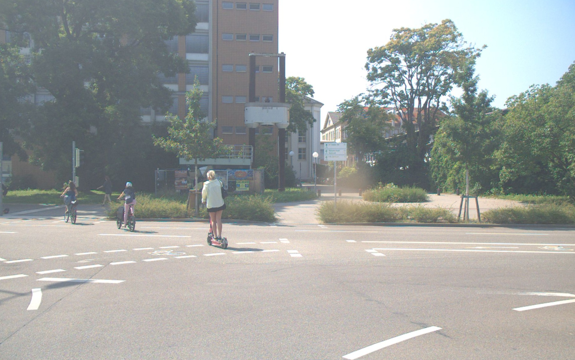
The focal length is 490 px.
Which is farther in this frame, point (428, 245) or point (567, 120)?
point (567, 120)

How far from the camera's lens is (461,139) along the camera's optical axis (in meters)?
20.6

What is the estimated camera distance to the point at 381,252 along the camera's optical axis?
38.5 ft

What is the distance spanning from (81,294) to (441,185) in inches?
1591

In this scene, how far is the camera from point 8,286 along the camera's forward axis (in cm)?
763

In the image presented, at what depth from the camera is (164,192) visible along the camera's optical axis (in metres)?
34.2

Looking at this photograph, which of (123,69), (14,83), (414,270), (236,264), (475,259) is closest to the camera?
(414,270)

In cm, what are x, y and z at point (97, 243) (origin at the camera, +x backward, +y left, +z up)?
(-1353, 518, -165)

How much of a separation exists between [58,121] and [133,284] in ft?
87.7

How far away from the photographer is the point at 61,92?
36.4 m

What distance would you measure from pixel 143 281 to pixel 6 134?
1116 inches

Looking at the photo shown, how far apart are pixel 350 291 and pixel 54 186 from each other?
44.1 meters

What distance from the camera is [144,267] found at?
9417 millimetres

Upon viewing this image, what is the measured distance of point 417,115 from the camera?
5128 centimetres

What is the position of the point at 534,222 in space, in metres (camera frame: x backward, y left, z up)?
(-20.78, -10.39, -1.71)

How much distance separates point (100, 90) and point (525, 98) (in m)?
31.0

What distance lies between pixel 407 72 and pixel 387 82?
3.16m

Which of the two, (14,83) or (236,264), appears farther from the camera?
(14,83)

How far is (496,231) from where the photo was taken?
59.3ft

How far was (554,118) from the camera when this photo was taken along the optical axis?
86.5ft

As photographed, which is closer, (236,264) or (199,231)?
(236,264)

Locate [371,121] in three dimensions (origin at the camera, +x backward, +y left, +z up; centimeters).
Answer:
(-5777, -982, 647)

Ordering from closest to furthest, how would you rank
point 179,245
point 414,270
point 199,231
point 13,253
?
point 414,270 < point 13,253 < point 179,245 < point 199,231
